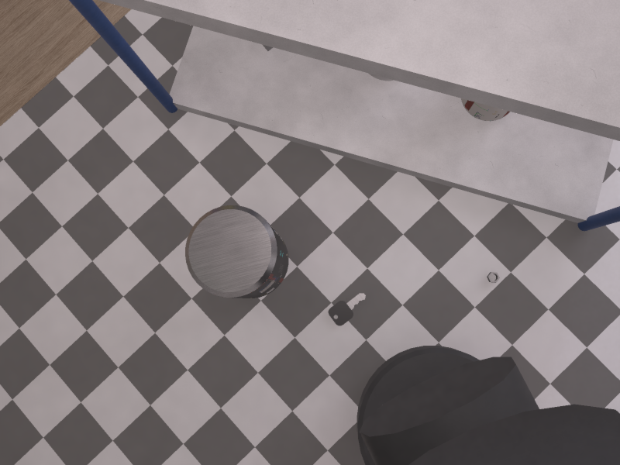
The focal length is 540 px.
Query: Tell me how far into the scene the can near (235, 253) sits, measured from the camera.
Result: It's roughly 424 mm from the lens.
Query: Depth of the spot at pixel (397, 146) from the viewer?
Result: It's roughly 523 mm from the lens.
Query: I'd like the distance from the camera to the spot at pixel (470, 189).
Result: The camera is 520 mm from the spot at pixel (470, 189).
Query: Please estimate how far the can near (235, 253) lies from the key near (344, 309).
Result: approx 144 mm
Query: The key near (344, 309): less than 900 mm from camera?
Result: yes
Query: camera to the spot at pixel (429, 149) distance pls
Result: 521 mm.
